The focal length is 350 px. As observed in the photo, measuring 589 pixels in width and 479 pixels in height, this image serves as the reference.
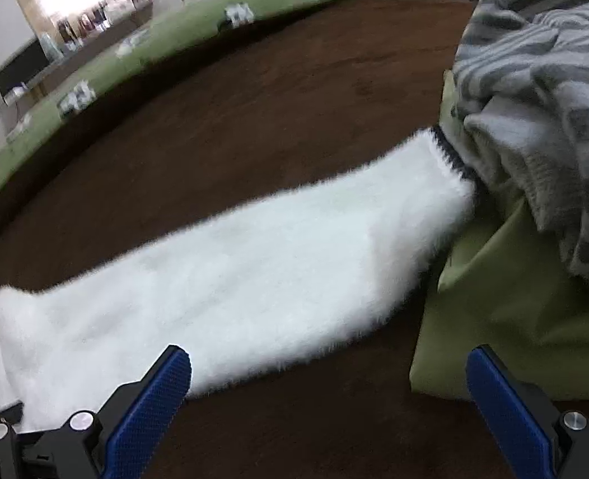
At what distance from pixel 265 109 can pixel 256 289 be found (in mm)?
278

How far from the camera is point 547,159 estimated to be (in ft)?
0.285

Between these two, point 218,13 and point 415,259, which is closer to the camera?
point 415,259

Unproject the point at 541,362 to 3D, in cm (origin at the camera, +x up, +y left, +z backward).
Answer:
(-4.9, -9.7, -10.5)

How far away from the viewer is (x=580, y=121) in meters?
0.060

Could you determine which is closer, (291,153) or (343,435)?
(343,435)

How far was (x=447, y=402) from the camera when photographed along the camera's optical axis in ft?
0.437

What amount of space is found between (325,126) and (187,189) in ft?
0.509

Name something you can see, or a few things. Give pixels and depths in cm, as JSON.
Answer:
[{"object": "folded olive-green cloth", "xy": [580, 325], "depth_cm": 9.3}, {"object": "green duvet", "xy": [172, 33], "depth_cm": 61.0}]

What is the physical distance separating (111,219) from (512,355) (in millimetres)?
412

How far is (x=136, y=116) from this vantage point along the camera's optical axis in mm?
615

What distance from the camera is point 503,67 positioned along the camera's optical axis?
126mm

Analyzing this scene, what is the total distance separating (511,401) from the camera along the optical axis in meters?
0.069

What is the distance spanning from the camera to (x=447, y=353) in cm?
12.9

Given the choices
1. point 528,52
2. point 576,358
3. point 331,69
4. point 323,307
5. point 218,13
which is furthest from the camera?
point 218,13

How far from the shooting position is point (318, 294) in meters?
0.193

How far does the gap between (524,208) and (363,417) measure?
115 mm

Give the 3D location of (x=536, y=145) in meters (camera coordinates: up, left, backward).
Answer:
(0.033, -0.081, -0.093)
